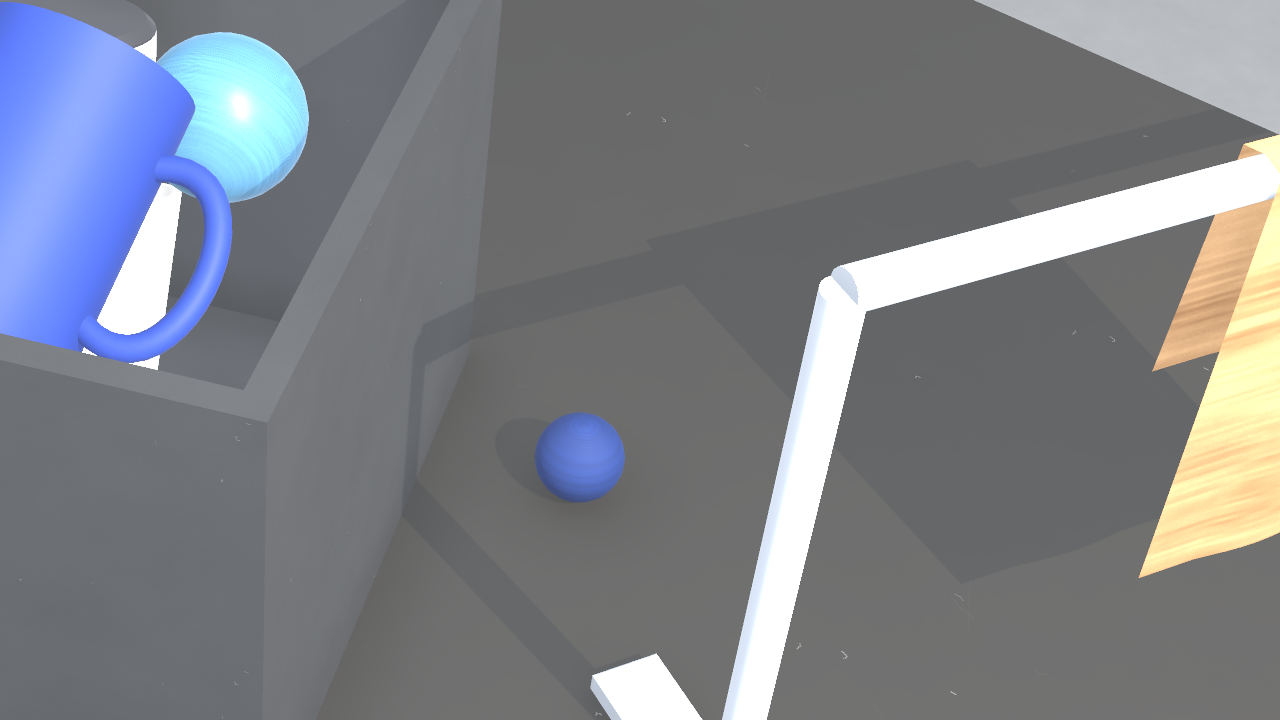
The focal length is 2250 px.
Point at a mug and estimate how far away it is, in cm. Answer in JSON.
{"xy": [90, 183], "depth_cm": 76.7}
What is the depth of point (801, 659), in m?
0.948
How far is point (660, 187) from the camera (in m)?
1.186
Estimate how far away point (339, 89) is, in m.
0.972
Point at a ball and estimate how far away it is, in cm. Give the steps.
Location: (239, 111)
Endpoints: (221, 32), (255, 196)
Apparent span = √((255 − 221)² + (196 − 32)²) = 167 px
Actual span ≈ 6.4 cm
Depth = focal length × actual span ÷ apparent span = 2250 × 6.4 ÷ 167 = 86.2 cm
